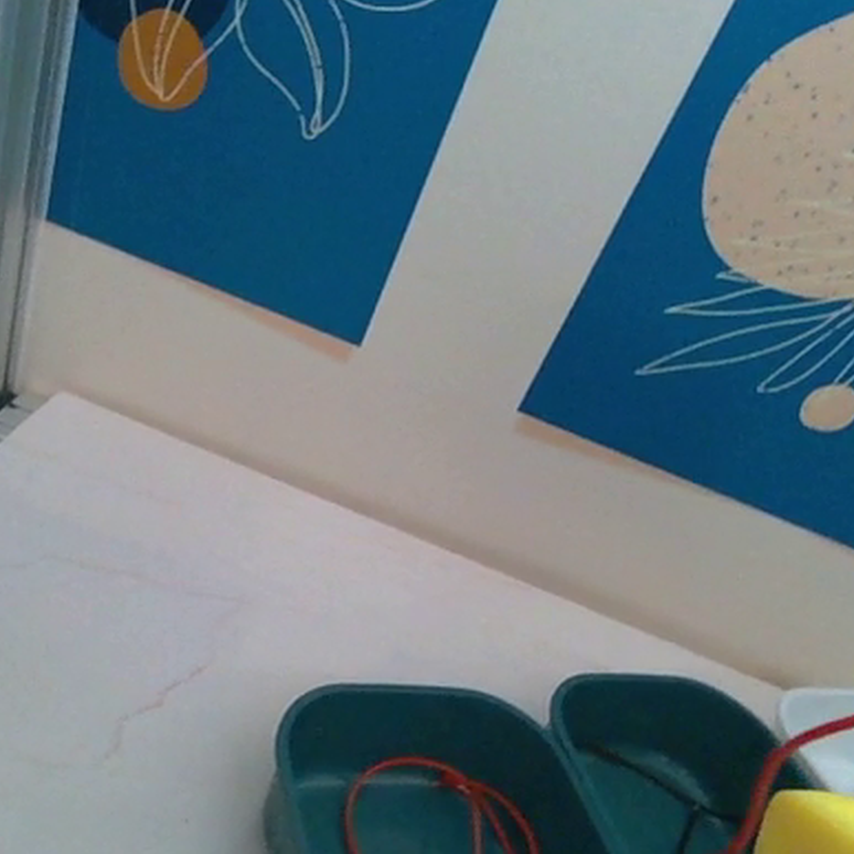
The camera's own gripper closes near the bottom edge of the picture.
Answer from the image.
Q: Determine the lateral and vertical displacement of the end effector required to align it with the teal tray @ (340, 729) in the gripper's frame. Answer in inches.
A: right by 0.6 inches, down by 8.9 inches
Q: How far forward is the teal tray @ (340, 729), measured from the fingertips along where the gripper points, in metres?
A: ~0.295 metres
